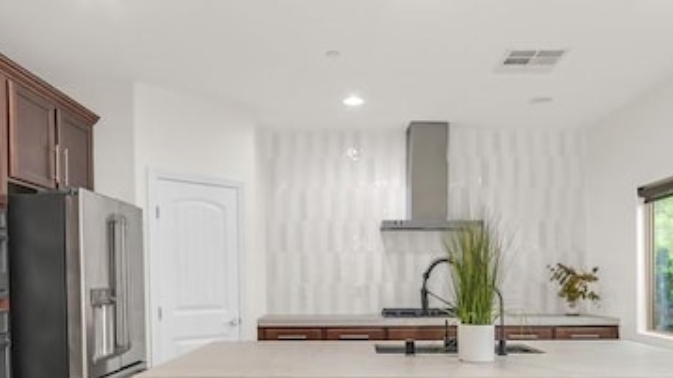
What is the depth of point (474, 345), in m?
2.232
